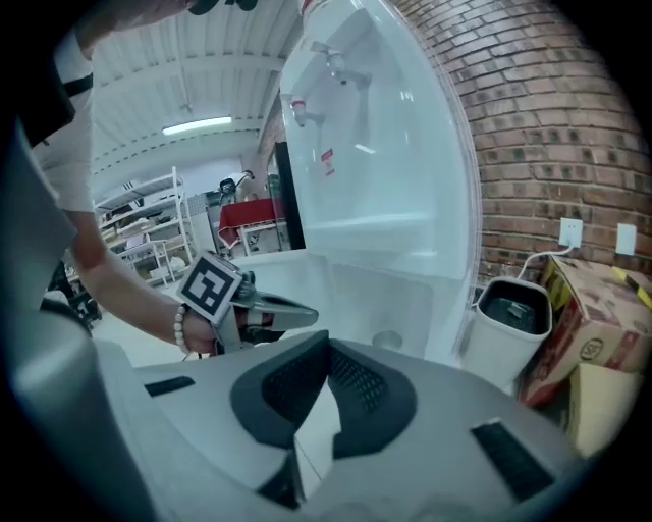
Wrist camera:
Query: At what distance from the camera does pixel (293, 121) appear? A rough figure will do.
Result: 24 cm.
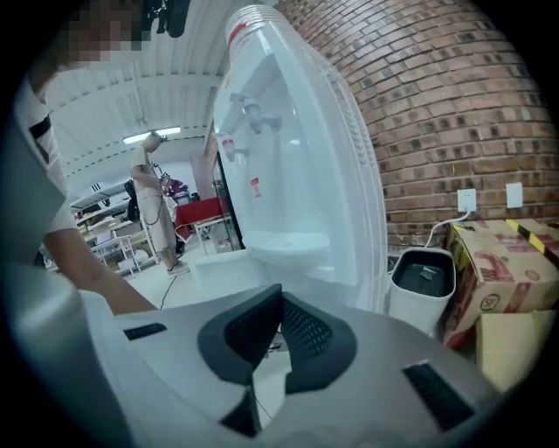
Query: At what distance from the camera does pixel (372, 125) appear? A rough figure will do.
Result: 44 cm.
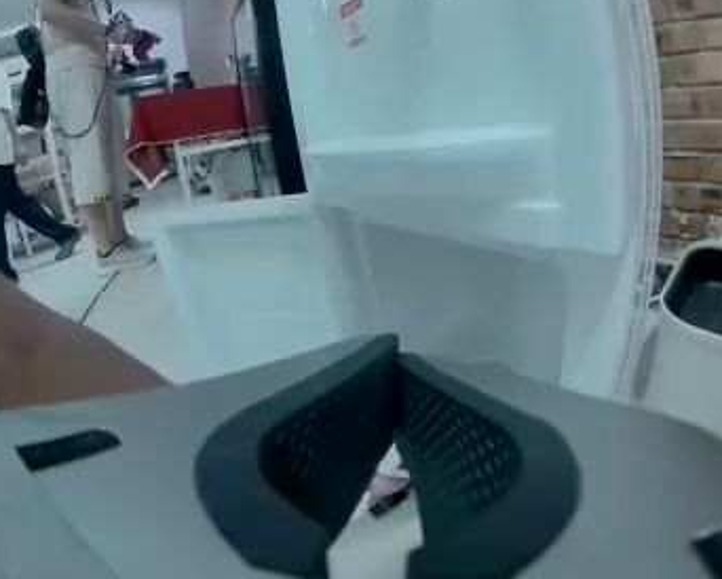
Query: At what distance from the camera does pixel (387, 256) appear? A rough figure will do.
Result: 33 cm.
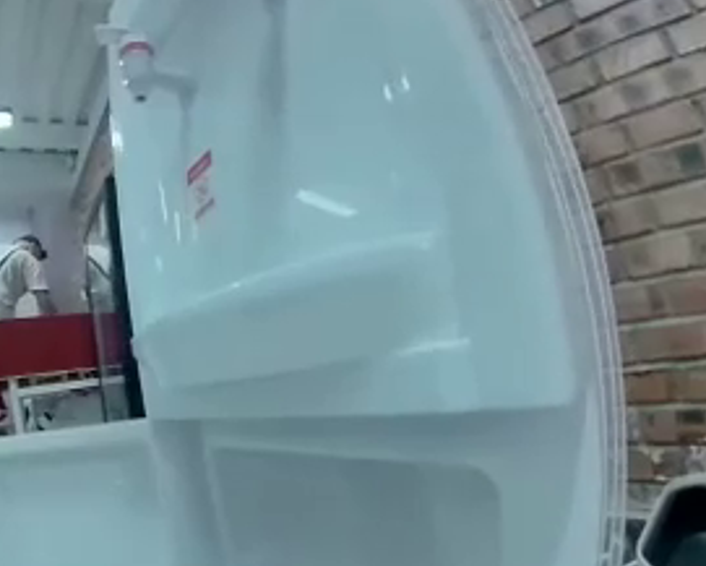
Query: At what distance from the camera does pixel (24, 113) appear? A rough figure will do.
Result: 253 cm.
